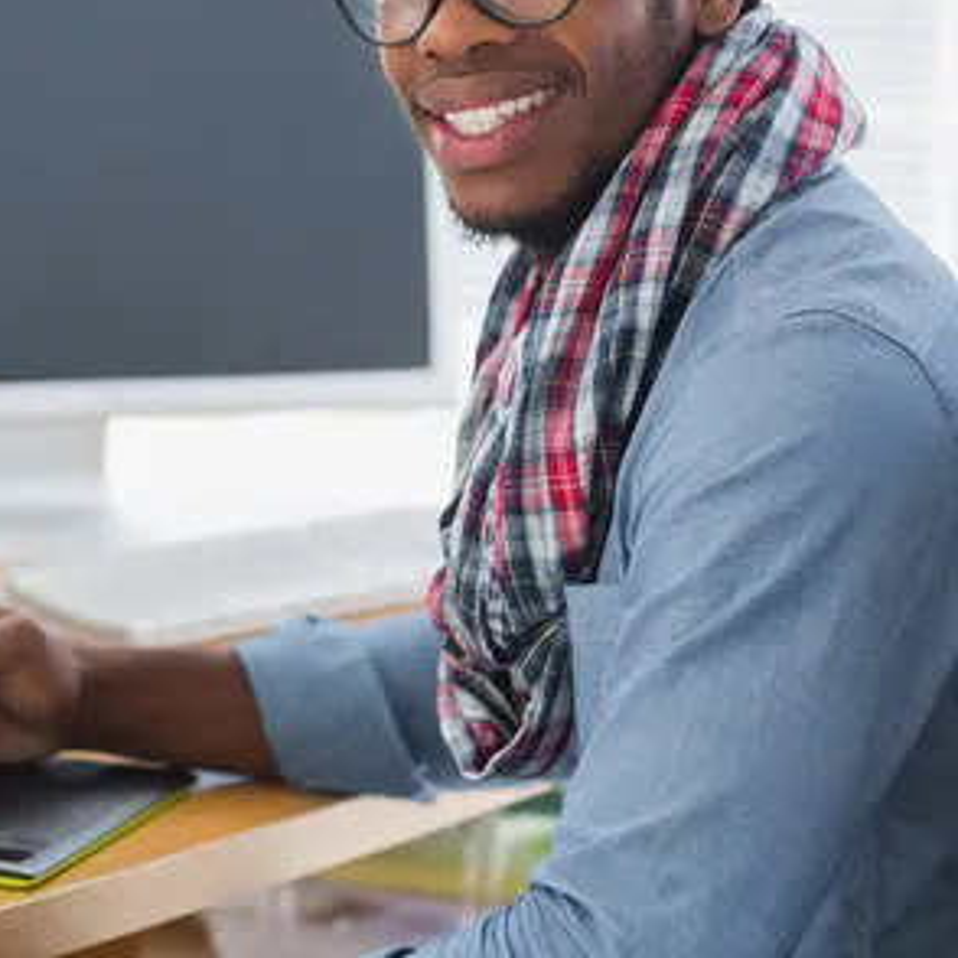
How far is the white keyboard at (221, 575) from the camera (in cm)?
277.8
